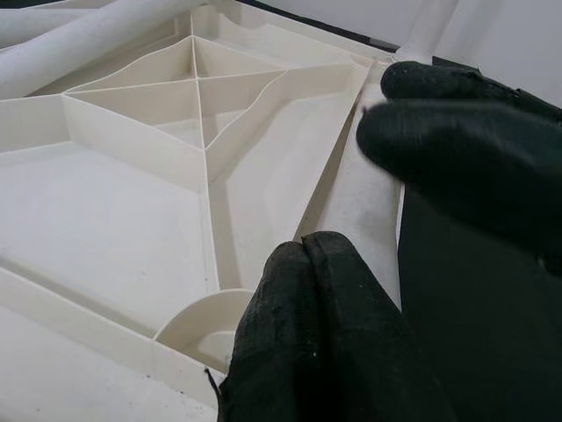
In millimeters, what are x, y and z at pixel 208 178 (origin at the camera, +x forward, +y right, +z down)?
(190, -41, -18)

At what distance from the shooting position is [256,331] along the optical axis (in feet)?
0.21

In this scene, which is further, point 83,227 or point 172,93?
point 172,93

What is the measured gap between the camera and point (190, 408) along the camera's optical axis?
12.0cm

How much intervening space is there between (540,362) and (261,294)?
0.641ft

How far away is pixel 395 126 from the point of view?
7.9 centimetres

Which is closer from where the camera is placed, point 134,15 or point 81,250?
point 81,250

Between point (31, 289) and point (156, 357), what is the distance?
5.4 centimetres

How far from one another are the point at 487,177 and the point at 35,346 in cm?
15.3

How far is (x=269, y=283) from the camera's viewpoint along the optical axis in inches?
2.88

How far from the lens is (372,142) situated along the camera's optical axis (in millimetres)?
80

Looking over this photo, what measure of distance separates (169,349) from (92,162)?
129 millimetres

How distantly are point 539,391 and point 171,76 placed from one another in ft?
0.99

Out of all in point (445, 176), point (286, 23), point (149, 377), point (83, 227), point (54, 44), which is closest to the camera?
point (445, 176)

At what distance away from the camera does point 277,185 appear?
20.5cm

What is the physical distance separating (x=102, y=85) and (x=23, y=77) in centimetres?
4.0

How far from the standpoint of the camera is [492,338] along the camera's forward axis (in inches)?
7.76

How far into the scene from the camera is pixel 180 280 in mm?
155

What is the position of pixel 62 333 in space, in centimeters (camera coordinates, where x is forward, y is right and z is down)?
(13.3, -8.3, 4.5)

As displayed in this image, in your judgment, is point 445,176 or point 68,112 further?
point 68,112

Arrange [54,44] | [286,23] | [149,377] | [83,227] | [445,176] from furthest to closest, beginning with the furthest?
[286,23] → [54,44] → [83,227] → [149,377] → [445,176]

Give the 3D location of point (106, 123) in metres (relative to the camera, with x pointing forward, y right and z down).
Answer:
(0.193, -0.097, -0.048)

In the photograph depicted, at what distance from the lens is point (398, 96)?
0.14m
